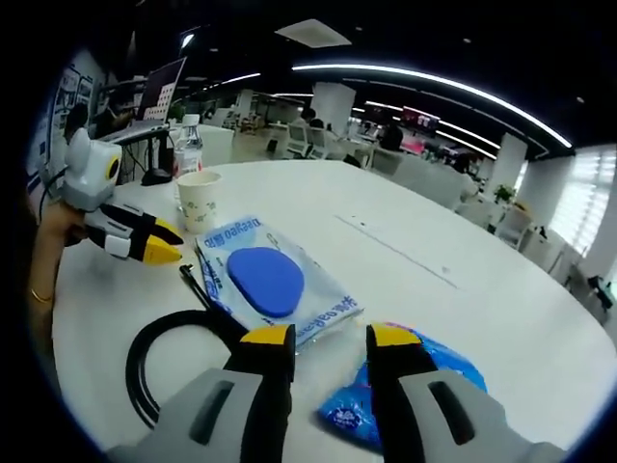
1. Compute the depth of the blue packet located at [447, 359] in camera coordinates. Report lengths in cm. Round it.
Approx. 12cm.
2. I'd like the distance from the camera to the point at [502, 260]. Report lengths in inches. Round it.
Approx. 19in.
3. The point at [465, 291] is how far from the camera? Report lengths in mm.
Approx. 305mm.
